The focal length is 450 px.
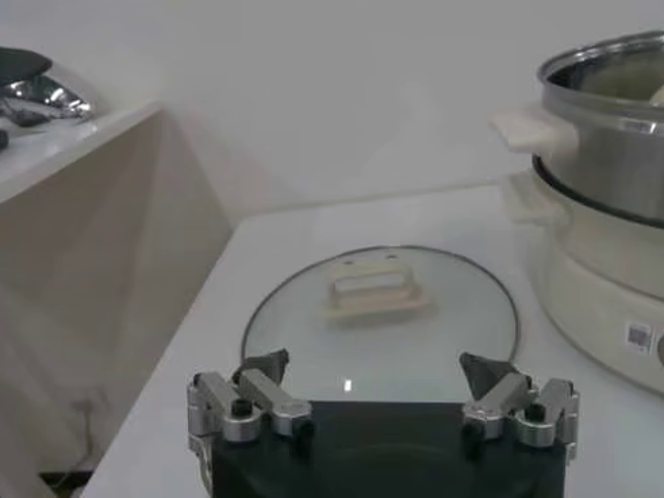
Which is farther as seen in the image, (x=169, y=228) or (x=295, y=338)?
(x=169, y=228)

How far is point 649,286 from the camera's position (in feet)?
0.937

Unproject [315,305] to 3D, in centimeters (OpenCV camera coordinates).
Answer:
(-1.7, 6.3, 50.1)

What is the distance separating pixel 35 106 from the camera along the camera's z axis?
0.598 m

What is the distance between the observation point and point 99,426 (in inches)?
44.03

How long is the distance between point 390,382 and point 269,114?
1.477ft

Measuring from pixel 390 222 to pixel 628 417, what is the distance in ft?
1.283

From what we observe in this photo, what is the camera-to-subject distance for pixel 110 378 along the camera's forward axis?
1019mm

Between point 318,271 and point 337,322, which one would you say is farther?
point 318,271

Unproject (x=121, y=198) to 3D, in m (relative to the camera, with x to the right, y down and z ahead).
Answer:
(-0.357, -0.086, 0.775)

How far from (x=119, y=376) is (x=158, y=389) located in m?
0.676

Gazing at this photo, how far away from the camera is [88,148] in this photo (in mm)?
522

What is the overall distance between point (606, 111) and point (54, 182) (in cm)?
81.1

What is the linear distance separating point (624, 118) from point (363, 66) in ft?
1.420

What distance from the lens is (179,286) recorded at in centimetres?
86.3

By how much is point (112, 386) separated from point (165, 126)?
2.126 ft

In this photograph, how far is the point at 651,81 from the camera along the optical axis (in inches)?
15.81

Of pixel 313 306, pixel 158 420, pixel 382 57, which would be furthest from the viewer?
pixel 382 57

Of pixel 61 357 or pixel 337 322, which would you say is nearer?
pixel 337 322

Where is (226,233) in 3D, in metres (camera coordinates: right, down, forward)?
(-0.183, -0.027, 0.792)

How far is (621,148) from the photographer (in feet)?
0.854

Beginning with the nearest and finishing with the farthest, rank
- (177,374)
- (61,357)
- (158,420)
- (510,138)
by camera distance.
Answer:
(510,138) < (158,420) < (177,374) < (61,357)

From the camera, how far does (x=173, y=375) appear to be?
446 millimetres
